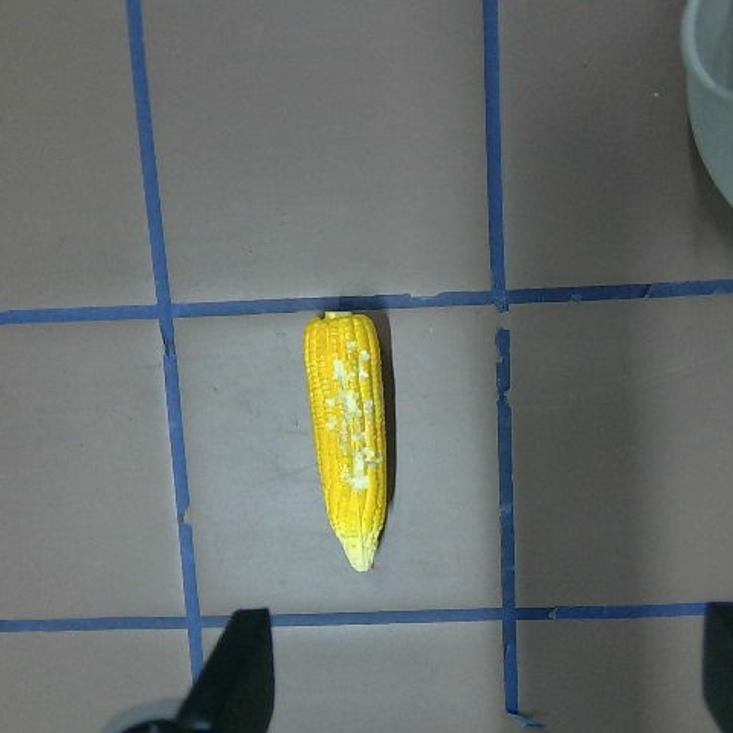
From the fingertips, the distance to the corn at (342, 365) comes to 309 millimeters.
